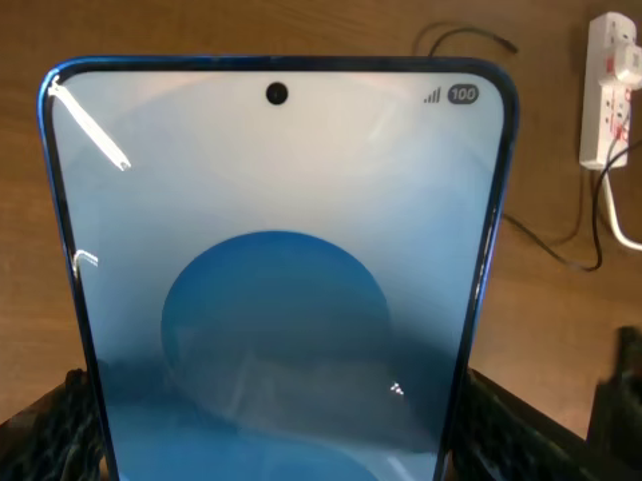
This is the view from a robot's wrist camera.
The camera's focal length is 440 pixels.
[INFO] the spot at column 225, row 161 observed depth (cm): 7.0
[INFO] the spot at column 115, row 98 vs the spot at column 638, row 44 nearer camera: spot at column 115, row 98
[INFO] distant one of the spot at column 621, row 152, the spot at column 42, row 406: spot at column 621, row 152
[INFO] d(the spot at column 115, row 98, the spot at column 42, row 406) (cm): 5.3
[INFO] the spot at column 324, row 82 range from camera (cm): 6.8
[INFO] distance camera to the spot at column 304, row 203 (cm): 7.4
